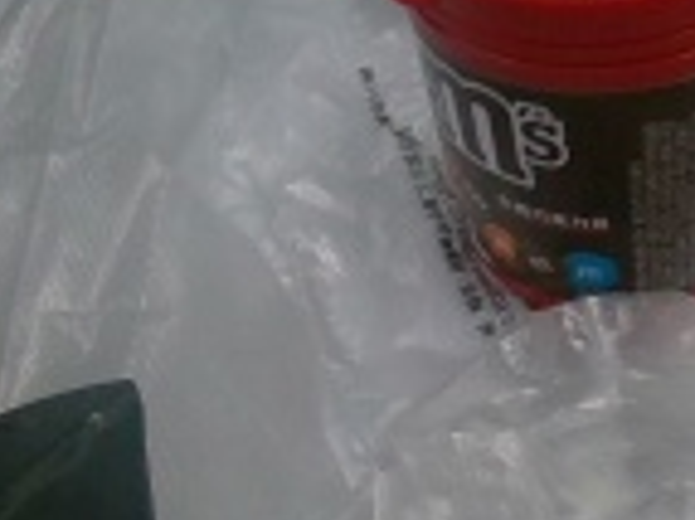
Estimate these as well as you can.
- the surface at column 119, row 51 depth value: 196 millimeters
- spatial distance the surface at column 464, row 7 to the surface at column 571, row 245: 46 millimeters
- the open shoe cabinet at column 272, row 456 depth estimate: open shoe cabinet not found
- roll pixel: not found
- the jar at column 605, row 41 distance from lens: 140 millimeters
